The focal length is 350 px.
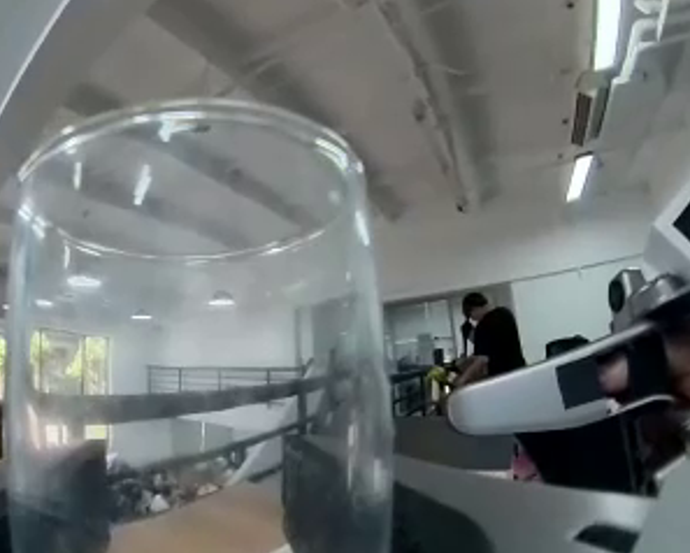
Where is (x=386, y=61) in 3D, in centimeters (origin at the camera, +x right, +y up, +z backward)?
(47.4, 183.4, -294.8)

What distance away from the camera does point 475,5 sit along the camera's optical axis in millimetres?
2393

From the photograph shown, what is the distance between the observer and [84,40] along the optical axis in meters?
0.77

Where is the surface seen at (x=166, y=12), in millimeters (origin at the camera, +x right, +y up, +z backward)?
(-1065, 1892, -1884)

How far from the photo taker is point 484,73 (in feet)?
10.27

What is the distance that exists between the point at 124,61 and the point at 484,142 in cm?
402.6

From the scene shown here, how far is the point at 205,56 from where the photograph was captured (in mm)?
2281

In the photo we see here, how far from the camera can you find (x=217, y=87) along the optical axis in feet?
9.42

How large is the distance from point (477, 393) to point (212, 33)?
9.857 feet

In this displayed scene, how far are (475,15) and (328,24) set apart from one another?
3.678 feet

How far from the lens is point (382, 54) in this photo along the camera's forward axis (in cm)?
286.2

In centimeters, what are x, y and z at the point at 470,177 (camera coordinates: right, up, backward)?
(181.7, 135.7, -519.8)

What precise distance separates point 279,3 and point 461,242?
181.78 inches

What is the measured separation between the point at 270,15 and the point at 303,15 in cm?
24.3

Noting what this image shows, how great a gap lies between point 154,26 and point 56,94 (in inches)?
68.29

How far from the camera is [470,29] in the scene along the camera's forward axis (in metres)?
2.61

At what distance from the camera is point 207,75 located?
2732 mm

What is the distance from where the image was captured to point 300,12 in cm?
230.4
